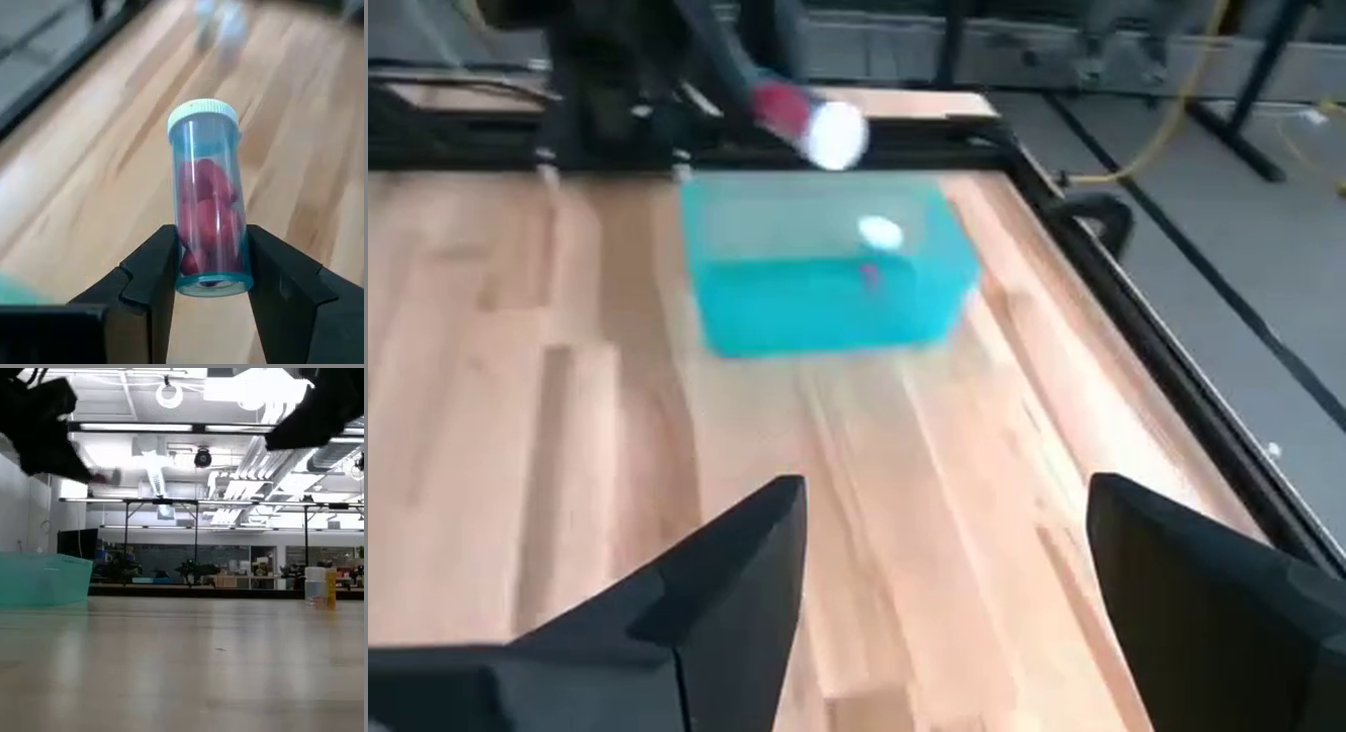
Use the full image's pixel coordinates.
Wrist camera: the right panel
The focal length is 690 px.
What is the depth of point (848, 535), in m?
0.358
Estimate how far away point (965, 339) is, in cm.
48.4
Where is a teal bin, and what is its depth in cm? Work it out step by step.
Pixel: (824, 265)
Edges: (688, 265), (978, 265)
Span in the image = 978 − 688 = 290 px
Actual span ≈ 17.9 cm
Depth = focal length × actual span ÷ span in the image = 690 × 17.9 ÷ 290 = 42.6 cm
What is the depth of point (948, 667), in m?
0.316
